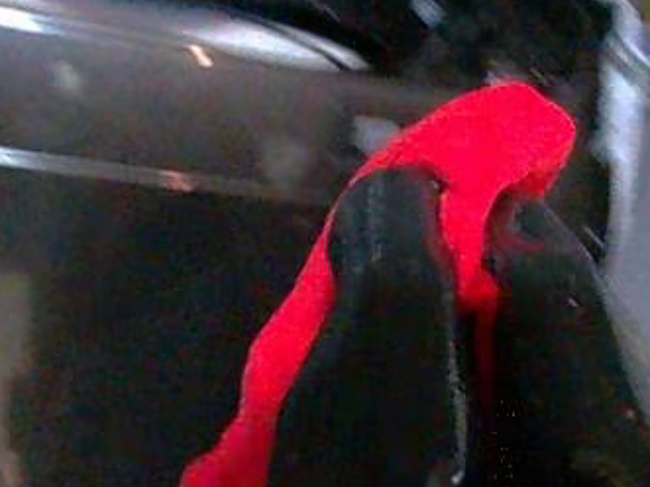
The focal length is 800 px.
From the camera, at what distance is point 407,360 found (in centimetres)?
6.1

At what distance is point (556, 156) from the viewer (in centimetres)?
9.8

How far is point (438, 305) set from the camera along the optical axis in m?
0.07

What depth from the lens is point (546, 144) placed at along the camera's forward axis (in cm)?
9.5

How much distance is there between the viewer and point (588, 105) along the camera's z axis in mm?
338

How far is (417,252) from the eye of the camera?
0.232ft

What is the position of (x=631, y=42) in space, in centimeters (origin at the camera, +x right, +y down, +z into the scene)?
(13.4, -8.8, 33.1)

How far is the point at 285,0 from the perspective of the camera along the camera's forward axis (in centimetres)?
67.6

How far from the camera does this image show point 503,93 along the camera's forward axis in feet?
0.32

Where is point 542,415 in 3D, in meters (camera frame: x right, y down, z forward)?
(0.016, 0.013, 0.060)

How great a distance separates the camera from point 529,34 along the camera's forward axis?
384 mm
